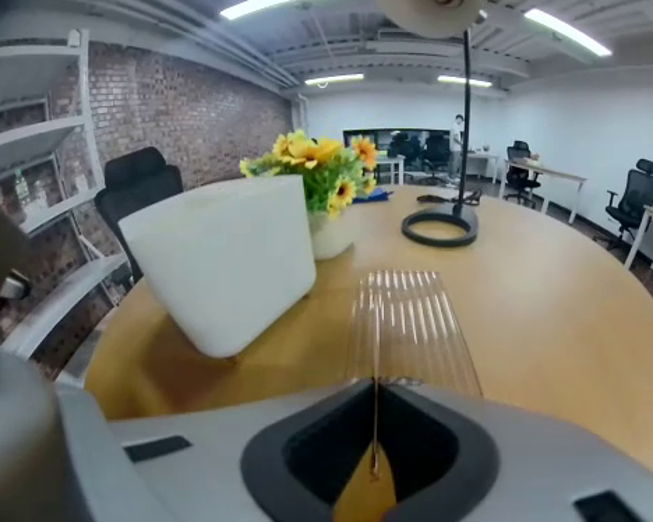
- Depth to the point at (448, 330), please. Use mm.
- 170 mm
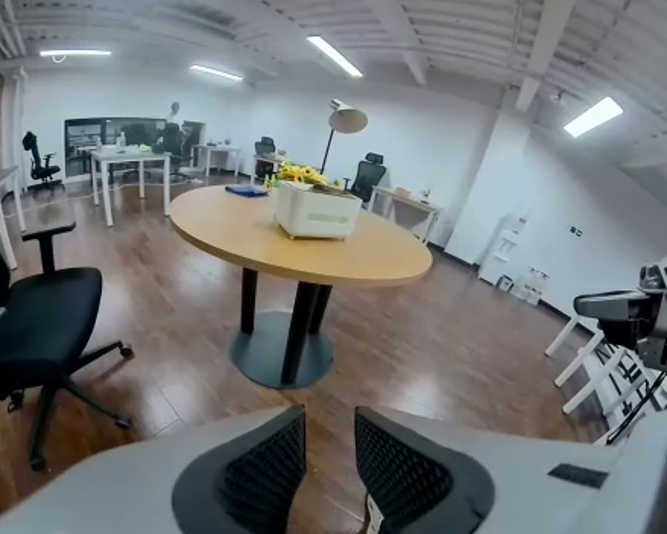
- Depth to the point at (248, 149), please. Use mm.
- 5287 mm
